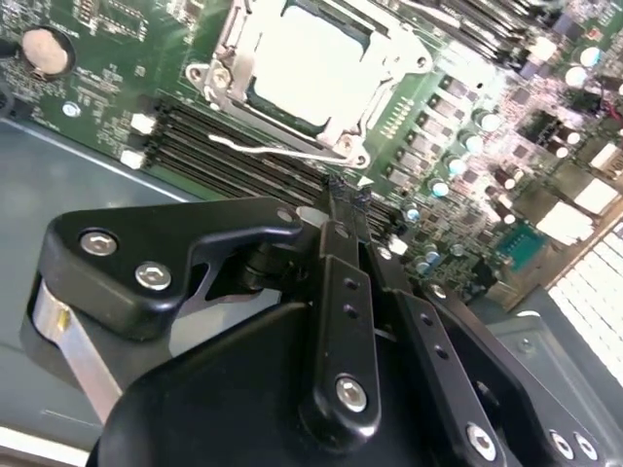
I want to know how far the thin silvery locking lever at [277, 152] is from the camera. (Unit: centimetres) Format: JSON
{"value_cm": 20.5}

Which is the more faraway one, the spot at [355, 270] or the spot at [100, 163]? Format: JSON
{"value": "spot at [100, 163]"}

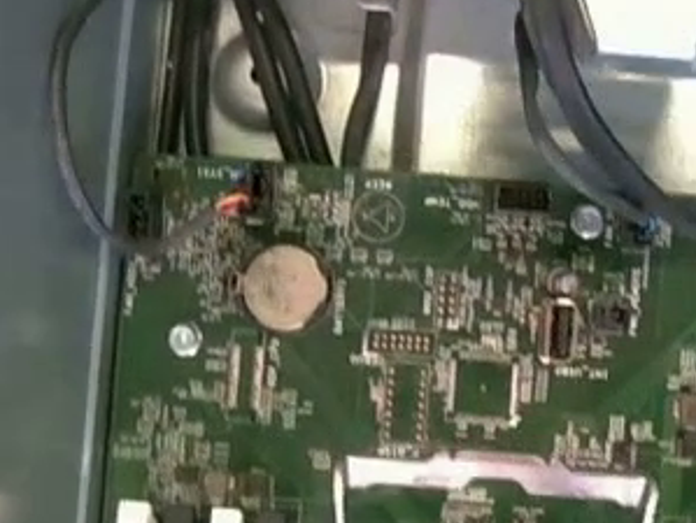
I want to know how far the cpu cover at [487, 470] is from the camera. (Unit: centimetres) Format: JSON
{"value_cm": 21.9}

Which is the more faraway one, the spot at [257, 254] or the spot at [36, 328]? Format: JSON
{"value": "spot at [257, 254]"}

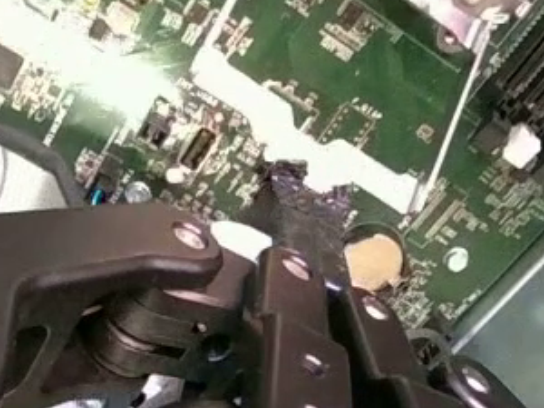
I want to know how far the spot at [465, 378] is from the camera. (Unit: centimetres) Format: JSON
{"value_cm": 12.1}

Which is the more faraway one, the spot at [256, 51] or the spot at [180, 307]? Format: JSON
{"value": "spot at [256, 51]"}

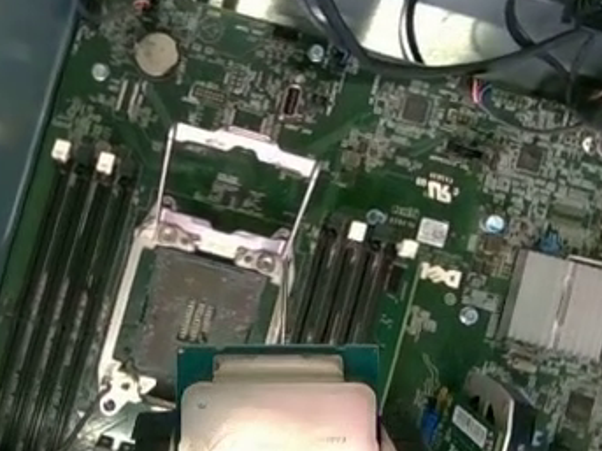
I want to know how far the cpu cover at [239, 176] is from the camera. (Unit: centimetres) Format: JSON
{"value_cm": 32.1}

